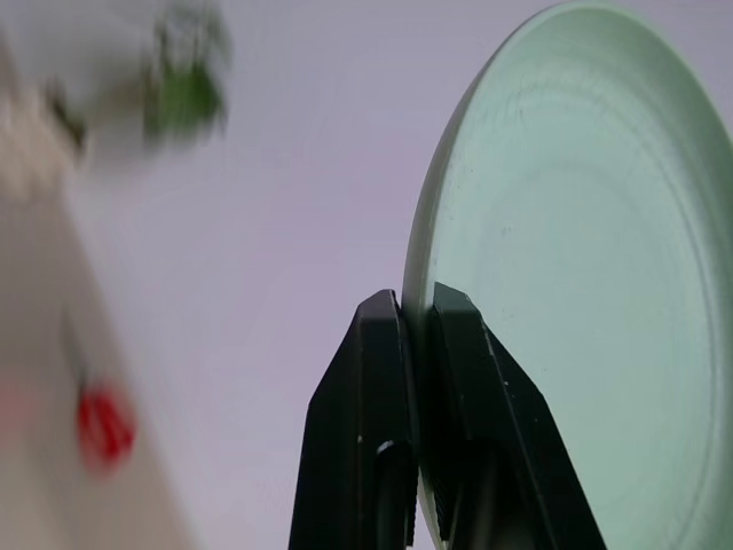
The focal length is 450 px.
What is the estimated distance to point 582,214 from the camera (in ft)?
0.48

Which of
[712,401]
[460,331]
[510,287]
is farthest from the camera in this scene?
[712,401]

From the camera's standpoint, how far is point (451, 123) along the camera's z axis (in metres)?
0.10

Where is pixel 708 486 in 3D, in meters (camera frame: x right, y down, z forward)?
(0.126, 0.076, 0.162)

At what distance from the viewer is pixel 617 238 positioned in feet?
0.51

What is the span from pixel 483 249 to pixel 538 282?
0.92 inches

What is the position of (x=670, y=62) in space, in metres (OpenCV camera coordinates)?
(0.107, -0.074, 0.154)

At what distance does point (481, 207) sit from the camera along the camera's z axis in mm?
125

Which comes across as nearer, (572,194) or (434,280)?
(434,280)

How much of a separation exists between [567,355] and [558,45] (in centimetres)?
9.2

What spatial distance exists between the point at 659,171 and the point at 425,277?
0.14 m

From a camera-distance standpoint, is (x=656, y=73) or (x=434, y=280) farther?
(x=656, y=73)

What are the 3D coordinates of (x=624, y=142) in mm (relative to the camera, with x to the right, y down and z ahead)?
(95, -48, 161)

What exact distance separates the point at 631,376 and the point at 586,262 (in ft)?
0.14

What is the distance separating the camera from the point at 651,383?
0.16 m

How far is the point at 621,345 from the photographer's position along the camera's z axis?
0.494ft

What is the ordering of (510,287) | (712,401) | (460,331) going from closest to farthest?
(460,331)
(510,287)
(712,401)

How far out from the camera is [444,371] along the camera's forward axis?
2.70 inches

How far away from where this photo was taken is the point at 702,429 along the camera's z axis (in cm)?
17.1

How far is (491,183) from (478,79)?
31 millimetres

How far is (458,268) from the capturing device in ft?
0.39

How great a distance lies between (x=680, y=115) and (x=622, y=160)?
34 millimetres
